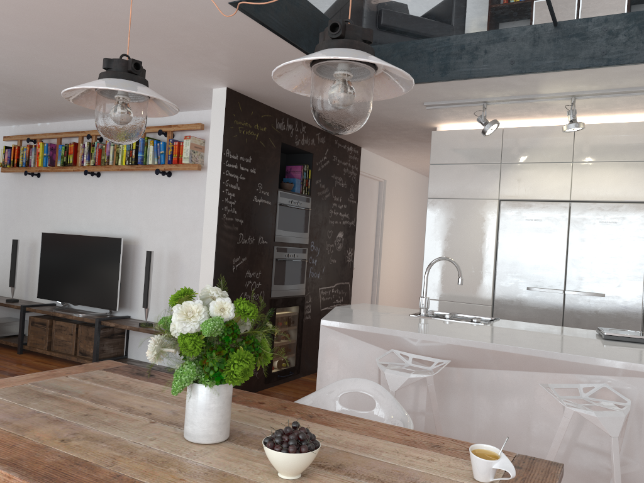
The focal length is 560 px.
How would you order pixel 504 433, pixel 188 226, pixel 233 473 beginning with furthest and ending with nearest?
pixel 188 226
pixel 504 433
pixel 233 473

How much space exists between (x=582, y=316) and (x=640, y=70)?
6.43ft

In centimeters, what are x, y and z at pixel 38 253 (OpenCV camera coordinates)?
(-319, 14, 627)

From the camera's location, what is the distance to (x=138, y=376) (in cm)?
227

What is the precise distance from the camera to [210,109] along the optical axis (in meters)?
5.11

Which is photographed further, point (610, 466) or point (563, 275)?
point (563, 275)

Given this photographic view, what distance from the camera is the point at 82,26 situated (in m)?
3.26

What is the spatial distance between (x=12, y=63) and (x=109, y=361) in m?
2.79

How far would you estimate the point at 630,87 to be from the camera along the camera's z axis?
3.69 m

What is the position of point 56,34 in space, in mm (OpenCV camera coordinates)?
(-1638, -1274, 3438)

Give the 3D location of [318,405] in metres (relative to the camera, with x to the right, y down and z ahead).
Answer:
(-0.02, 0.75, 2.54)

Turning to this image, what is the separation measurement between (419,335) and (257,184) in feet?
7.33

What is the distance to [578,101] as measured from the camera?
13.4 feet

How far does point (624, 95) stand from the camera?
3.78m

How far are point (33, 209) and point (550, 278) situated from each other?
5504 mm

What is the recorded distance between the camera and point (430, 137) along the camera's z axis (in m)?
5.69

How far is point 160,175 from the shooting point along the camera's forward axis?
5405 millimetres

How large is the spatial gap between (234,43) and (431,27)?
130 centimetres

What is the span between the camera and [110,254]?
5.41 meters

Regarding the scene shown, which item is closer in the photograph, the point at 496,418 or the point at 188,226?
the point at 496,418

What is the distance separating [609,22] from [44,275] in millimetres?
5554

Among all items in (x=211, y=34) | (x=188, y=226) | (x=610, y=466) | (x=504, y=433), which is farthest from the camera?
(x=188, y=226)

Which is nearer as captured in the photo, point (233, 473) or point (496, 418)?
point (233, 473)
